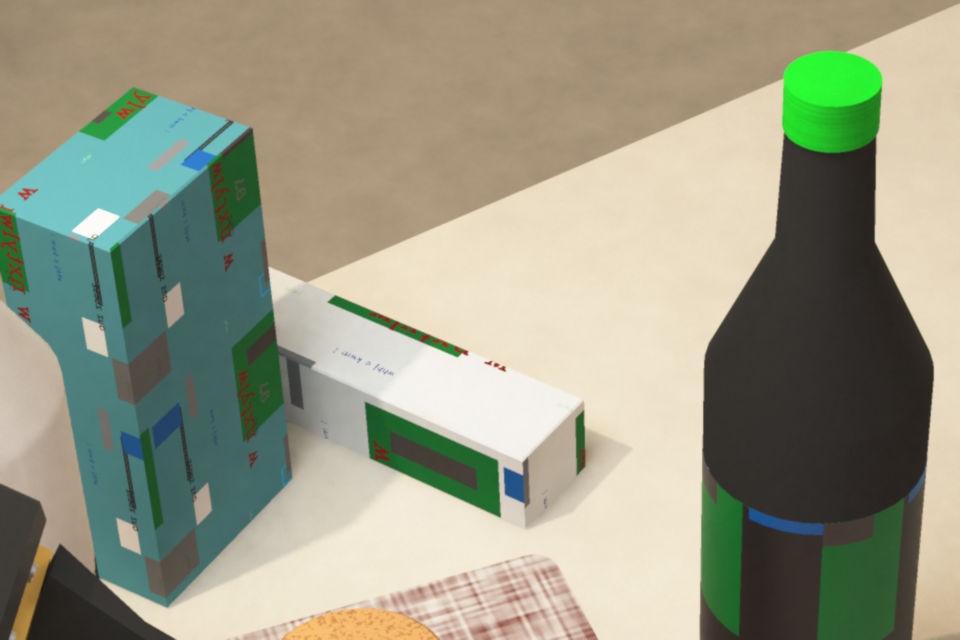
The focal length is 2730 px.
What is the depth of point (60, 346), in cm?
102.8
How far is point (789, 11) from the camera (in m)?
3.064
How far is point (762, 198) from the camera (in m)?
1.287
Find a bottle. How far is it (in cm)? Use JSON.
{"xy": [817, 397], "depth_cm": 87.3}
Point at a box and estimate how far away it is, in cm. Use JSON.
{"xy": [424, 404], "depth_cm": 112.3}
